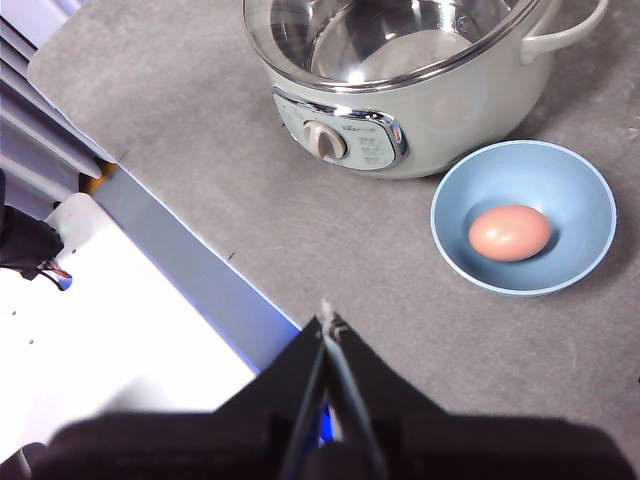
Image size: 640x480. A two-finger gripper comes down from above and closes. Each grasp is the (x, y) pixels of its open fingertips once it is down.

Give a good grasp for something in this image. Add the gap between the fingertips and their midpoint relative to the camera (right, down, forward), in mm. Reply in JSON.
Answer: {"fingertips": [[527, 230], [623, 241]], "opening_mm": 63, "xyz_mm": [180, -2, 331]}

